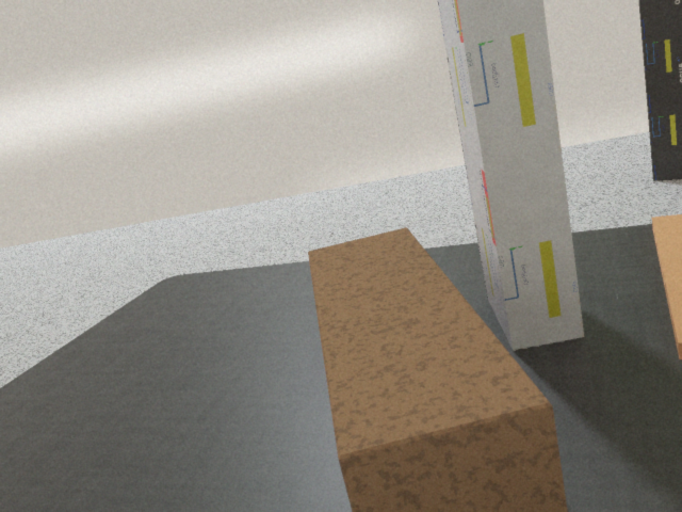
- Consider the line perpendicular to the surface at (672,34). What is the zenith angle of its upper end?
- 90 deg
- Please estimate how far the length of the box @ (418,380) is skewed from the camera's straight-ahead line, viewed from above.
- 1 deg
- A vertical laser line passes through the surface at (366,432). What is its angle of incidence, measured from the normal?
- 0 deg
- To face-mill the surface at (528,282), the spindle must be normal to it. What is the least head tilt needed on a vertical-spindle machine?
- 90 deg
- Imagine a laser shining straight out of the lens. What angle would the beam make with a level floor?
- 17 deg
